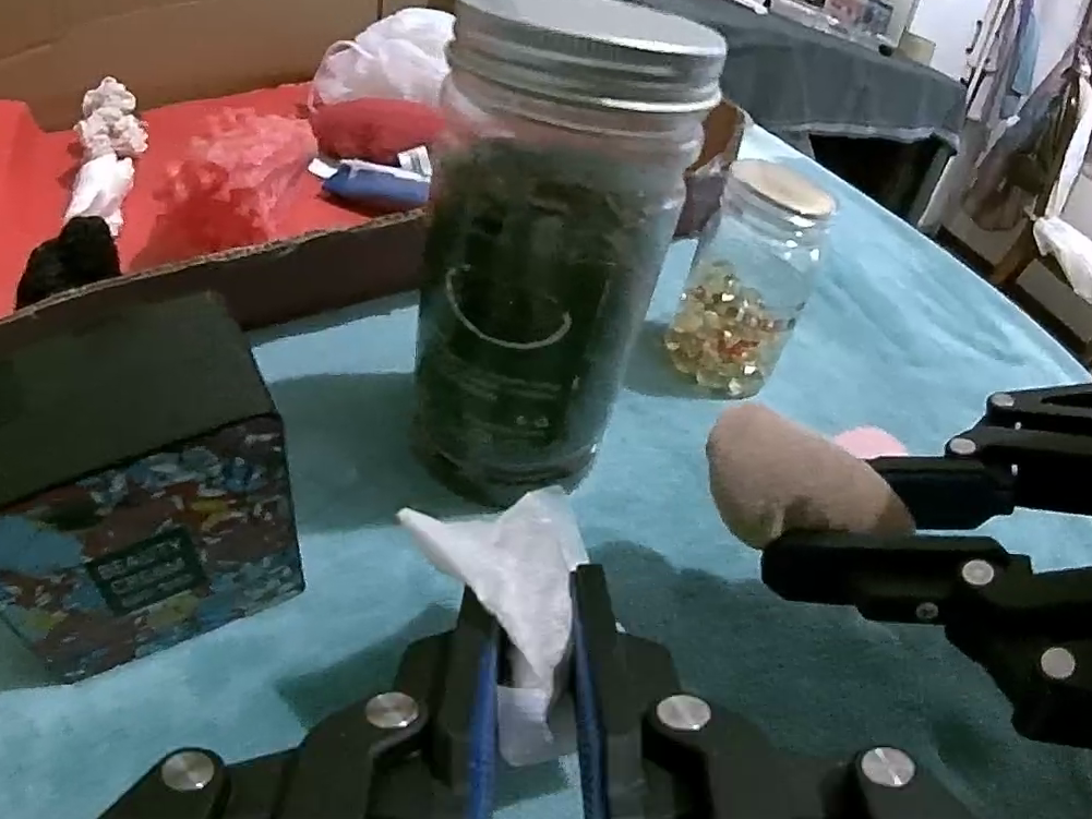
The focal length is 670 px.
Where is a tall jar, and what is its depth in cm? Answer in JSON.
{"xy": [577, 104], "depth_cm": 10.8}
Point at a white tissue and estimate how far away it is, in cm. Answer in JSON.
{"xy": [517, 556], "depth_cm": 12.1}
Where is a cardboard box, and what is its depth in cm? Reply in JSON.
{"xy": [117, 507], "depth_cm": 9.8}
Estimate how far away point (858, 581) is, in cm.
12.4
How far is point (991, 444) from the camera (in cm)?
13.6
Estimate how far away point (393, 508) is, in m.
0.176
